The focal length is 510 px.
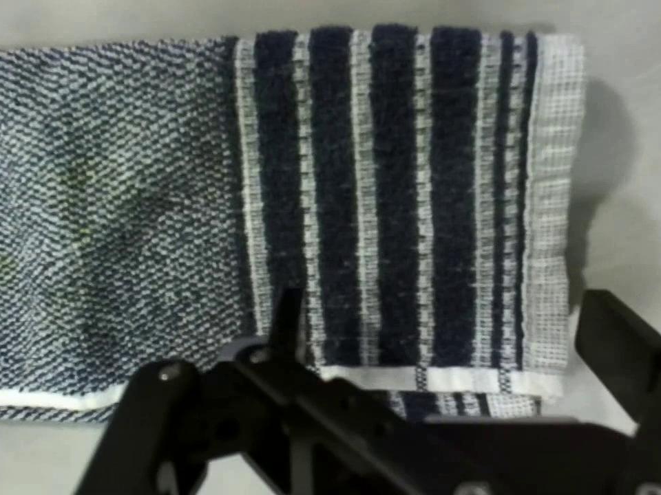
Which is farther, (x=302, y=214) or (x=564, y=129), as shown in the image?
(x=302, y=214)

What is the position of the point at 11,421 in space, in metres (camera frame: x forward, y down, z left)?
(0.239, 0.081, 0.147)

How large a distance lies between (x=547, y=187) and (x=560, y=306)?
0.039 m

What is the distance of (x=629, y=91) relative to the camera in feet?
0.553

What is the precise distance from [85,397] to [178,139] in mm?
106

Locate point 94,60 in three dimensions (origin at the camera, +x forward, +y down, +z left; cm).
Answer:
(18.1, -6.6, 8.3)

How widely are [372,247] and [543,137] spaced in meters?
0.063

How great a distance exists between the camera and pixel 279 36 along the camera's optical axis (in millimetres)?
168

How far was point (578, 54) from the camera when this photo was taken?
14.4 centimetres

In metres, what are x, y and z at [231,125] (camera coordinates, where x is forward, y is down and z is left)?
(0.175, -0.042, 0.034)

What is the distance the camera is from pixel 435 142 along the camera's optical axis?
159 mm

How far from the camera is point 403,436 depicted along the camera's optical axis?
8.2 centimetres

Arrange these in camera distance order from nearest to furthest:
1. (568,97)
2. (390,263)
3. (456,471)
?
(456,471) → (568,97) → (390,263)

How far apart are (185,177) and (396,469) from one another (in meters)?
0.135

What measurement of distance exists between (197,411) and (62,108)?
0.130m

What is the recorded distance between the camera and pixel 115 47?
182 millimetres

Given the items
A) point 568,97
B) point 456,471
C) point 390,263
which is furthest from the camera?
point 390,263

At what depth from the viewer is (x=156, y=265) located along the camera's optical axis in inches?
7.40

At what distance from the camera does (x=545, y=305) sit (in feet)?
0.524

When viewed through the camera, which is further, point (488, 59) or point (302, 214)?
point (302, 214)

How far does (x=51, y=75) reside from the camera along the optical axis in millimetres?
185

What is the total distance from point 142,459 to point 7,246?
0.508 feet

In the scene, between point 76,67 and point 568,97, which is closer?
point 568,97
